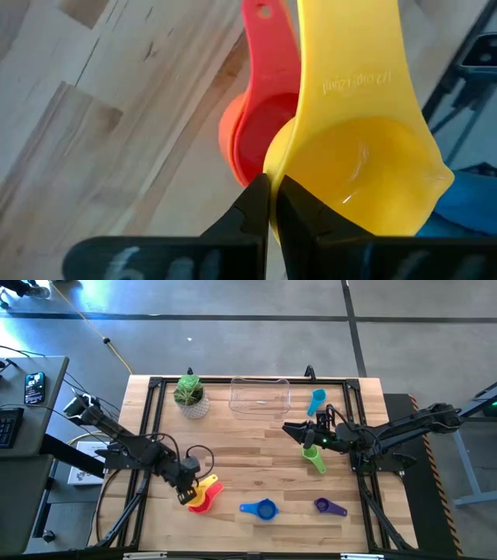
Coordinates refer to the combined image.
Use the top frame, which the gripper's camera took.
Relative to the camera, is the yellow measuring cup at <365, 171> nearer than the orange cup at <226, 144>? Yes.
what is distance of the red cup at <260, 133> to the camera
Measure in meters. ~0.170 m.
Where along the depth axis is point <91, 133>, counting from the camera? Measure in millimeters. ~185 mm.
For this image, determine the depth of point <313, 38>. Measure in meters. ~0.079 m.
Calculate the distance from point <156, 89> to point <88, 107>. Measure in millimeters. ~49 mm.
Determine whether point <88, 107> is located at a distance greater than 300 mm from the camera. No.
